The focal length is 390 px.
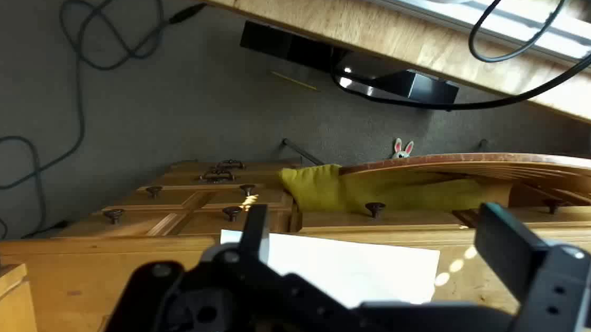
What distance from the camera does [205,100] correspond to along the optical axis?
1.299m

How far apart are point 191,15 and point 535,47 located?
1.045 meters

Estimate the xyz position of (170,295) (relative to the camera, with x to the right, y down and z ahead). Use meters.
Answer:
(-0.032, 0.033, 0.099)

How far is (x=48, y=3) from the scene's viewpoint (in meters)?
1.278

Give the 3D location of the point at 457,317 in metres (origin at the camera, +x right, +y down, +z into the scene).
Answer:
(0.039, 0.036, 0.091)

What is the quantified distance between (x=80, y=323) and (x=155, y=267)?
526 mm

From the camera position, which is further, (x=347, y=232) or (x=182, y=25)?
(x=182, y=25)

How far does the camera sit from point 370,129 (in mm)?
1301

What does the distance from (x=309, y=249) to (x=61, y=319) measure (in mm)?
351

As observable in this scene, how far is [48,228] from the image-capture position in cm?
138.7

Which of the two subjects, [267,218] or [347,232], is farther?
[347,232]

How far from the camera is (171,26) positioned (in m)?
1.271

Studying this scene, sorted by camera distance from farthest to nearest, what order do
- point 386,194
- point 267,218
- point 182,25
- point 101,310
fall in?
point 182,25 > point 386,194 > point 101,310 > point 267,218

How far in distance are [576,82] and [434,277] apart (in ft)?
1.102

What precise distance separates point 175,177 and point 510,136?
42.74 inches

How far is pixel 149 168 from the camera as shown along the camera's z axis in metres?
1.339

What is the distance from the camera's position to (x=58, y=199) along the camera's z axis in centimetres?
137.0

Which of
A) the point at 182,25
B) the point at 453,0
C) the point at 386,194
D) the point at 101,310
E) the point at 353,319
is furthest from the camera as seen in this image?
the point at 182,25

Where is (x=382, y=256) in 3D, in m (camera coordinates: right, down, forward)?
(0.112, 0.116, 0.494)

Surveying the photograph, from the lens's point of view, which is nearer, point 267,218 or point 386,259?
point 267,218

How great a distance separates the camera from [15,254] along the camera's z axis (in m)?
0.520

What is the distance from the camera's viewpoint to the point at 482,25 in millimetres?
489

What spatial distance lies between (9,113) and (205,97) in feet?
2.214
